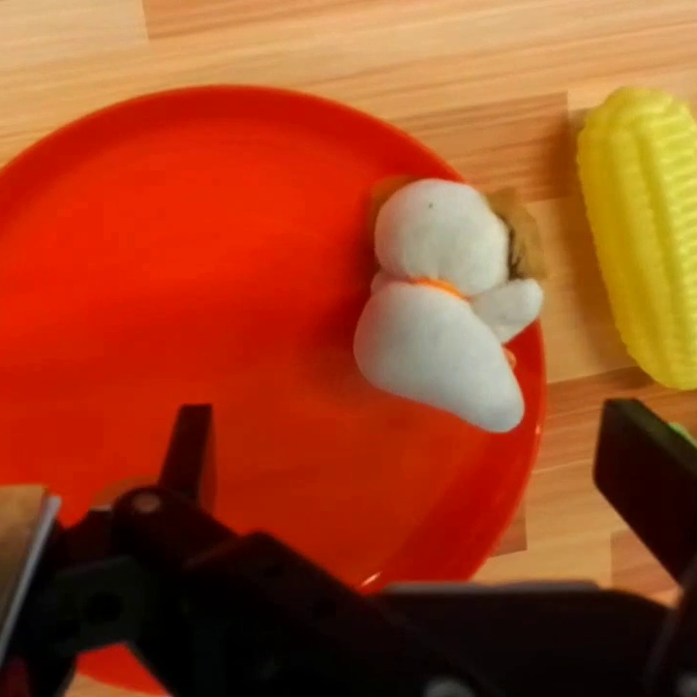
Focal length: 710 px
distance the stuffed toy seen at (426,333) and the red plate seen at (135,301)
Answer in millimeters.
86 millimetres.
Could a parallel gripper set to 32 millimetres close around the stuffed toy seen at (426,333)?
No.
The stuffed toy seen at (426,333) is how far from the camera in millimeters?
192 millimetres.
